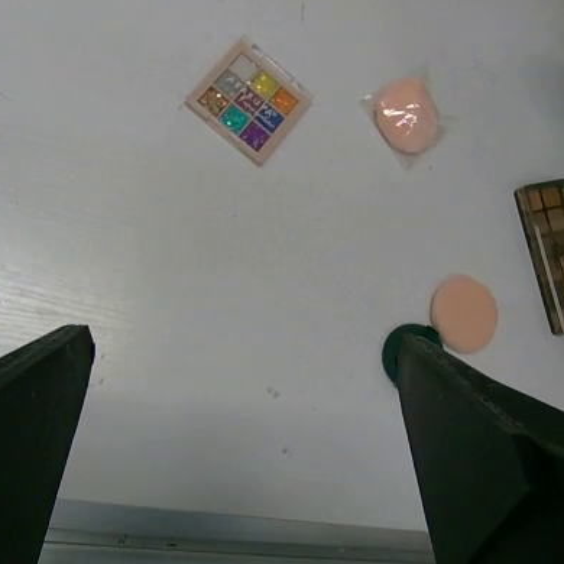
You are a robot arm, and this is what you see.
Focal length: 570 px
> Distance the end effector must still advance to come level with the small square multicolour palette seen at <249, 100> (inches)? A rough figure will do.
11 in.
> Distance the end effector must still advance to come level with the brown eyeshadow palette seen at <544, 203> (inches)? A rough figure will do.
11 in.
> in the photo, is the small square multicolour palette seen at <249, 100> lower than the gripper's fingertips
No.
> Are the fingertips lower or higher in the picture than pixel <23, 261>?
In the picture, the fingertips appear lower than pixel <23, 261>.
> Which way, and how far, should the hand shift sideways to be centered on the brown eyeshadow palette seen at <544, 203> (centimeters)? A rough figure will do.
Just about 25 cm to the right.
